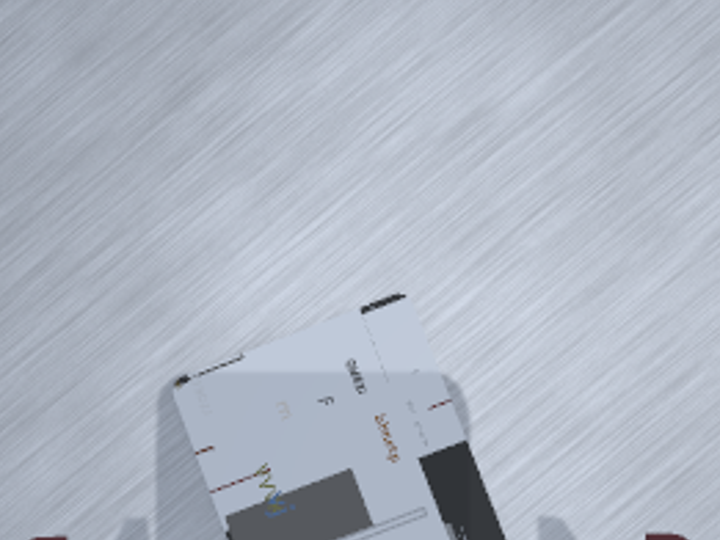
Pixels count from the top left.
the surface at <299, 28> to the card at <362, 530> dist (centimetres): 11
the card at <362, 530> z-depth (centimetres): 25
the surface at <299, 28> distance from lens (centimetres): 26
real distance the surface at <73, 92> to the surface at <315, 409> (centimetres): 9
distance from the surface at <384, 522> to the surface at <426, 309> (centimetres): 5
